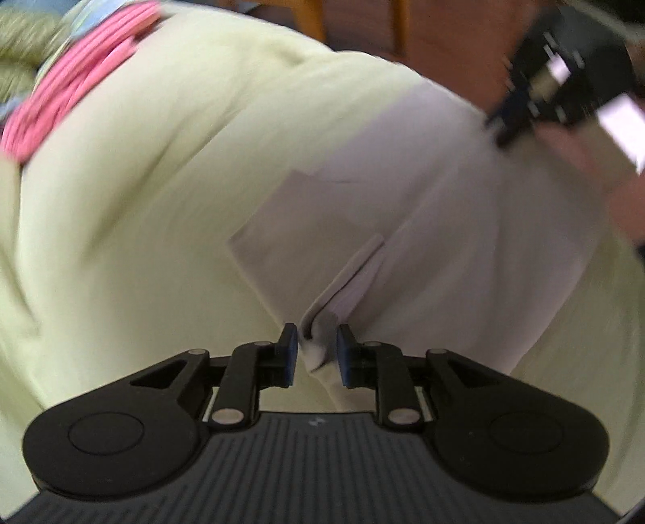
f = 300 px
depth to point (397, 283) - 6.7 inches.
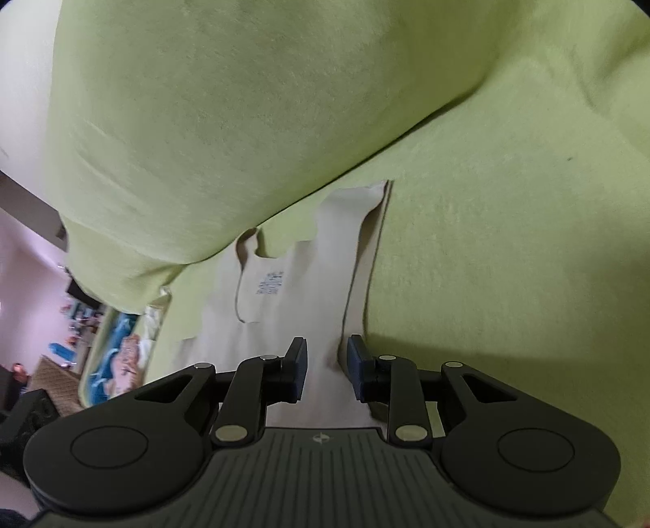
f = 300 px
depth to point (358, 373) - 3.9 inches.
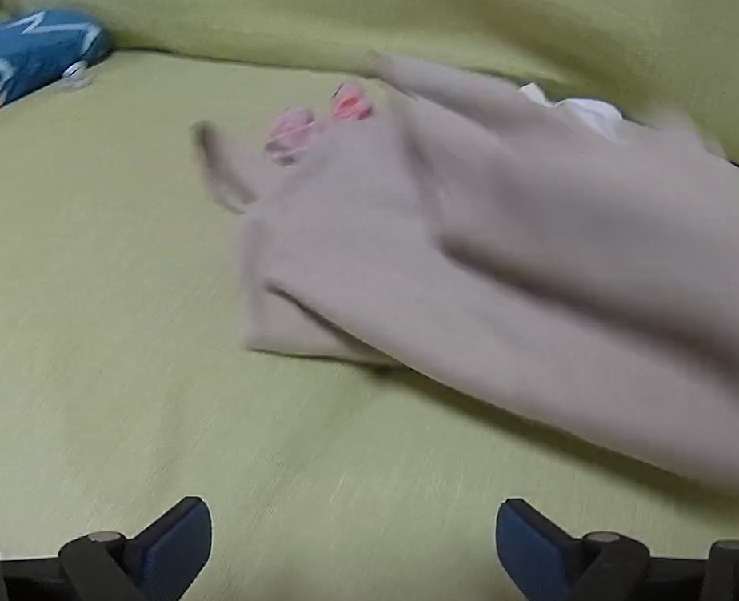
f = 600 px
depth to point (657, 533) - 7.9 inches.
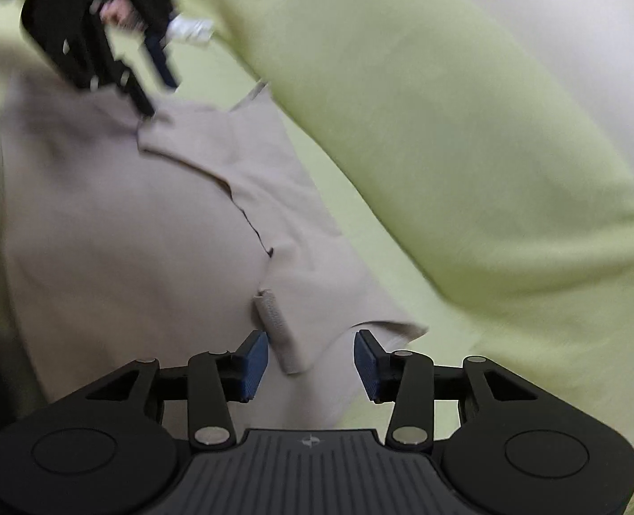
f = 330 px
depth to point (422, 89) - 20.5 inches.
